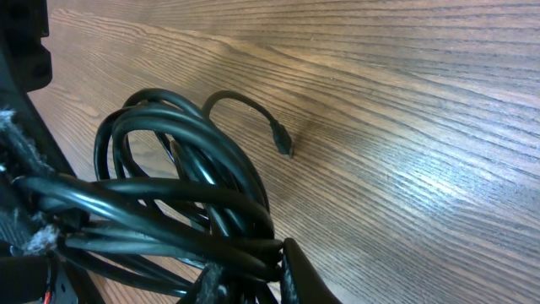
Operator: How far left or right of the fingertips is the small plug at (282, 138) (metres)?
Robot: right 0.012 metres
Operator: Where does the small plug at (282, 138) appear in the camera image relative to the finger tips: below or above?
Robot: above
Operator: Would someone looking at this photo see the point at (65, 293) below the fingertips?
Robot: yes
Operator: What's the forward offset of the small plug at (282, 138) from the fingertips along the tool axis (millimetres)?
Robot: 149 millimetres
